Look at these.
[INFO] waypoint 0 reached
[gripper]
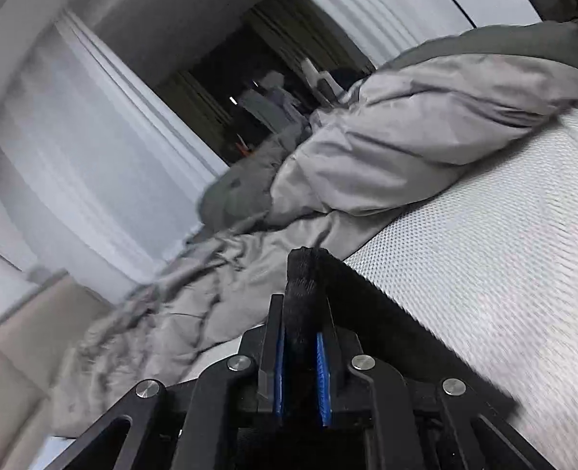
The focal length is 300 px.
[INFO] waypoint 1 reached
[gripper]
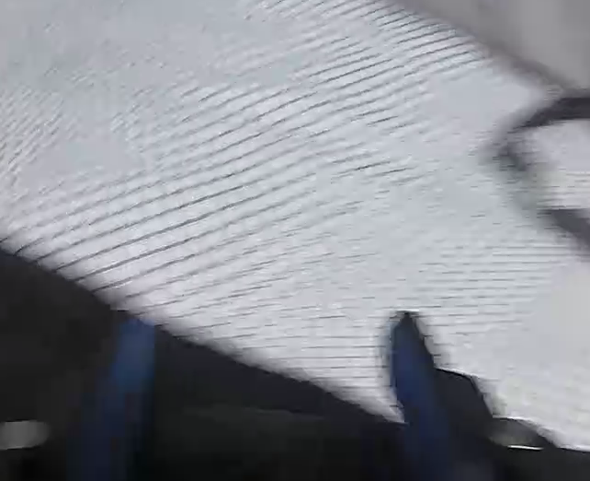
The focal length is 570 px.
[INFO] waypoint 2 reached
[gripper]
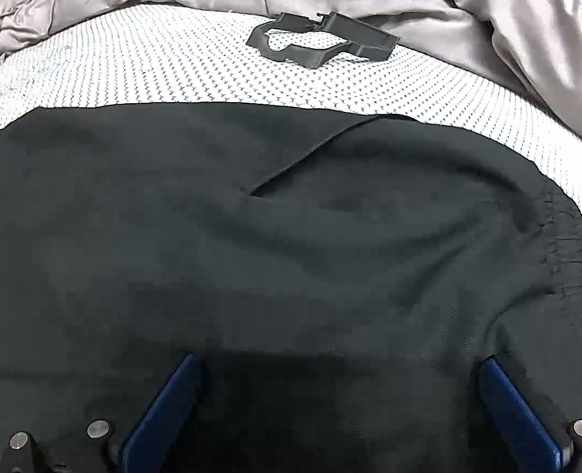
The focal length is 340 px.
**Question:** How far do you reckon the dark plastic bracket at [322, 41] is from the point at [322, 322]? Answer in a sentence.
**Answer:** The dark plastic bracket at [322, 41] and the point at [322, 322] sit about 1.1 feet from each other.

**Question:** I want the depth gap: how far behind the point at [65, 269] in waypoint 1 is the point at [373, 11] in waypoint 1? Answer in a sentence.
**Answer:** Measured from the camera, the point at [373, 11] in waypoint 1 sits behind the point at [65, 269] in waypoint 1 by 0.6 feet.

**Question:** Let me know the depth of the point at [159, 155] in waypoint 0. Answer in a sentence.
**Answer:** The depth of the point at [159, 155] in waypoint 0 is 5.5 feet.

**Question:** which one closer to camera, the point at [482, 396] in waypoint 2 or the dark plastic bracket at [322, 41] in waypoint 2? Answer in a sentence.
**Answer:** From the camera's viewpoint, the closer of the point at [482, 396] in waypoint 2 and the dark plastic bracket at [322, 41] in waypoint 2 is the point at [482, 396] in waypoint 2.

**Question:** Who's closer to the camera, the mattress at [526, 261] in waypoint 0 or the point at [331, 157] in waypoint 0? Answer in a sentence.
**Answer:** The nearer to the camera, of the mattress at [526, 261] in waypoint 0 and the point at [331, 157] in waypoint 0, is the mattress at [526, 261] in waypoint 0.

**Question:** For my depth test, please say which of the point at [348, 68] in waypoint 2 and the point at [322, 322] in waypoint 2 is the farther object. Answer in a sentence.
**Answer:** Between the point at [348, 68] in waypoint 2 and the point at [322, 322] in waypoint 2, the object deeper in the scene is the point at [348, 68] in waypoint 2.

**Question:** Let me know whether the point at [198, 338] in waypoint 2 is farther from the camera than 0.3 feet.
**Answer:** Yes

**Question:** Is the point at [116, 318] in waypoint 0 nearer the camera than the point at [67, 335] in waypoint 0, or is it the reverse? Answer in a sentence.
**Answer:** Measured from the camera, the closer of the point at [116, 318] in waypoint 0 and the point at [67, 335] in waypoint 0 is the point at [116, 318] in waypoint 0.

